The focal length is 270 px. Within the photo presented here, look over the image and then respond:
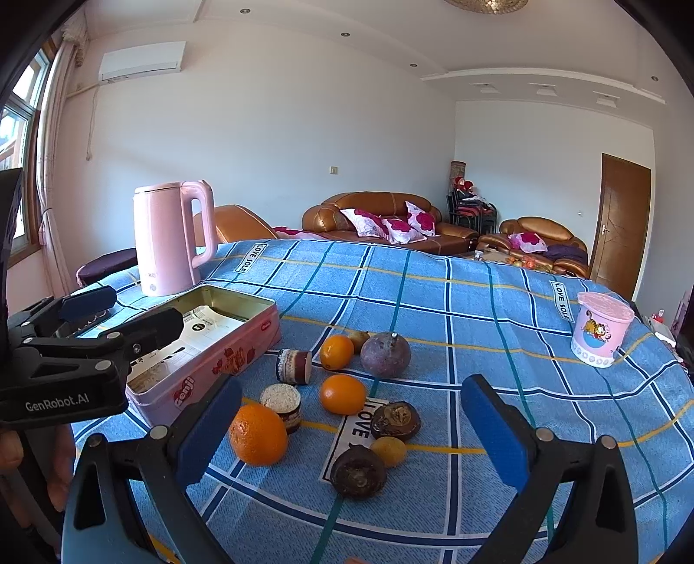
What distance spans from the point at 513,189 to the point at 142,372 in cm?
449.8

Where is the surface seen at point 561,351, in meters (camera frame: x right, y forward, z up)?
(0.304, 0.288, -0.076)

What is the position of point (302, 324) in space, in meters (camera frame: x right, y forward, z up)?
(-0.064, 0.352, -0.035)

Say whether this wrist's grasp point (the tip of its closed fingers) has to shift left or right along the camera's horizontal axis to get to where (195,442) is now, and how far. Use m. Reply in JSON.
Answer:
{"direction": "left", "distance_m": 0.049}

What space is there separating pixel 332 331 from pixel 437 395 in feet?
0.515

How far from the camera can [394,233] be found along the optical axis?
2.528 m

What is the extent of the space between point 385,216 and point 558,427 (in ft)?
9.693

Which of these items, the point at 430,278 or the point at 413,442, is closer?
the point at 413,442

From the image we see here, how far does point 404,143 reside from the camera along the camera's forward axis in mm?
3173

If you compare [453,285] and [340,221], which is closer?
[453,285]

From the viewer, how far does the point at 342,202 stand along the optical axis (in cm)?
263.5

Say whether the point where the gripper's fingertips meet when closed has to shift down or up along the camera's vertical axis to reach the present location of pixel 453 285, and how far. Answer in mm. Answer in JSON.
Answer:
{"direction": "up", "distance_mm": 59}

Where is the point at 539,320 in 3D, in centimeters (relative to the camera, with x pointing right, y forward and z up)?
(31.1, 35.7, -3.6)

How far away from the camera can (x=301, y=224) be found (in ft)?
8.820

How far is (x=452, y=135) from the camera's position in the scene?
372.2 centimetres

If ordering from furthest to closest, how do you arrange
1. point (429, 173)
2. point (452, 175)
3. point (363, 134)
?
point (452, 175), point (429, 173), point (363, 134)

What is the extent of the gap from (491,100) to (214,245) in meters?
4.833

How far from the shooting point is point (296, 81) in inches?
79.13

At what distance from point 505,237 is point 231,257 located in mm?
3408

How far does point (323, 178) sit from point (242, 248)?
242.0 centimetres

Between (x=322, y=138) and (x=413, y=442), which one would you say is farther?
(x=322, y=138)

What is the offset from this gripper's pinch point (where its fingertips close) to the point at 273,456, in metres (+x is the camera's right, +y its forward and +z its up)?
(-0.053, 0.023, -0.070)

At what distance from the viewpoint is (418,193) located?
361.7cm

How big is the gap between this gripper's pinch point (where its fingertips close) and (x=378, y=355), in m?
0.120

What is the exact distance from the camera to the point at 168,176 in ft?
5.556

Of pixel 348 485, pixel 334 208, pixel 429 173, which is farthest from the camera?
pixel 429 173

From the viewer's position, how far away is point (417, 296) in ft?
1.363
